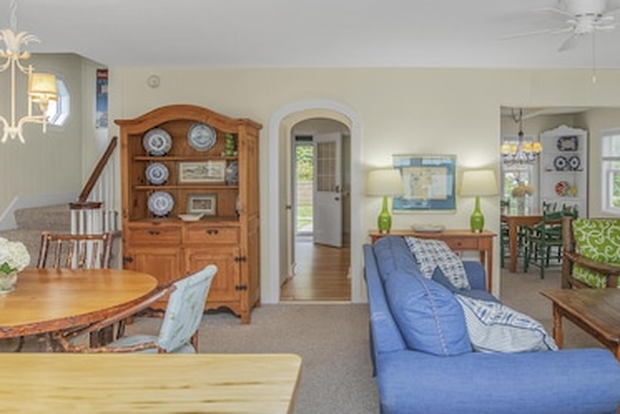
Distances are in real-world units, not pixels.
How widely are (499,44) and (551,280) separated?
345cm

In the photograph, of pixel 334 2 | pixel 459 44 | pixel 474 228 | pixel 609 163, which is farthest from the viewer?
pixel 609 163

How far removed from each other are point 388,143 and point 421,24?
1.78 m

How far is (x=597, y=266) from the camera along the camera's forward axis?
4.00 metres

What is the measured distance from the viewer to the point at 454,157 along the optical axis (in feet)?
16.8

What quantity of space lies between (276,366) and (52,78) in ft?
7.59

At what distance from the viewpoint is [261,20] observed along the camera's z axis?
11.9 ft

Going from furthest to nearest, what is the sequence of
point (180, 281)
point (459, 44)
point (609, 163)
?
point (609, 163), point (459, 44), point (180, 281)

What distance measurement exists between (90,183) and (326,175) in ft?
15.5

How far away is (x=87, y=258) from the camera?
3.75m

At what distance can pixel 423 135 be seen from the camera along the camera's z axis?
5150mm

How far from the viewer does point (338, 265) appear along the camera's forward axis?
23.9 ft

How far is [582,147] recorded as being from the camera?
7725 millimetres

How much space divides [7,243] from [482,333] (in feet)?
7.91

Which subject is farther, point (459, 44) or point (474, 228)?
point (474, 228)

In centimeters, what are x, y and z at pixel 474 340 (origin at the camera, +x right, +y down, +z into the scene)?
(72, 57, 212)

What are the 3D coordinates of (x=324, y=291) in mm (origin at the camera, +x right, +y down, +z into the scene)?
(202, 951, 5758)

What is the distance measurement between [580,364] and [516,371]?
10.2 inches

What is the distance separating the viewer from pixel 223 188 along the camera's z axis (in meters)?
5.24

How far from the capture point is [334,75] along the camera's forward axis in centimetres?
518

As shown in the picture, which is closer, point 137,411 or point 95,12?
point 137,411

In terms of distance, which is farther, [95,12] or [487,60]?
[487,60]

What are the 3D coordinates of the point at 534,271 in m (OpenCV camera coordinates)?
(3.10, 0.89, 6.58)
